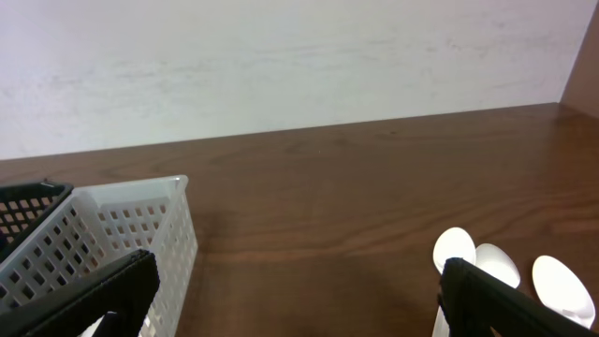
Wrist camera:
Input: In order to align with the white utensil at [493, 261], should the arm translate left or right?
Output: right
Input: left shift needed to align gripper with the white spoon at [454, 246]? Yes or no?
Output: no
